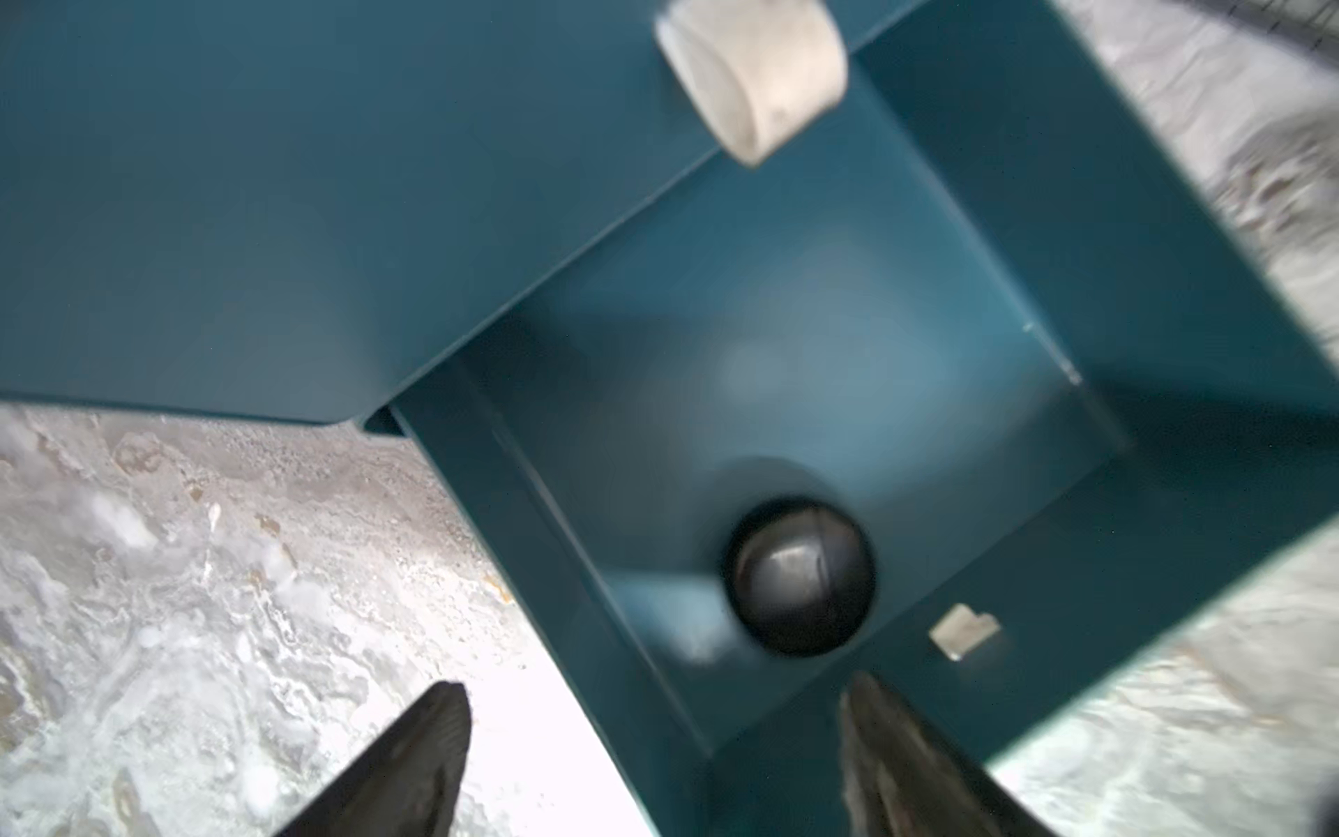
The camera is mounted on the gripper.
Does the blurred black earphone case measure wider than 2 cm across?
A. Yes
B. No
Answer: A.
